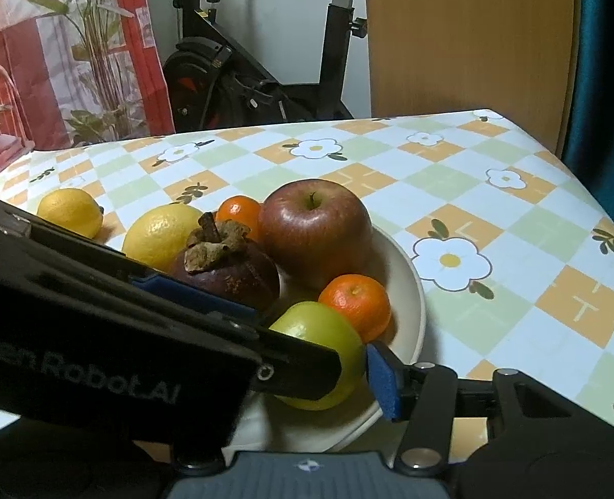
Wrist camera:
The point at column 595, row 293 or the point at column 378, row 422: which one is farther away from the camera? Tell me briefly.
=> The point at column 595, row 293 is the more distant one.
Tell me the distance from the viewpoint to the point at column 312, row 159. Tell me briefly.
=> Looks like 38.6 cm.
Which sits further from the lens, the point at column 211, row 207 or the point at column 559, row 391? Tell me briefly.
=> It's the point at column 211, row 207.
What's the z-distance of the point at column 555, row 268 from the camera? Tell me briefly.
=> About 22.4 cm from the camera.
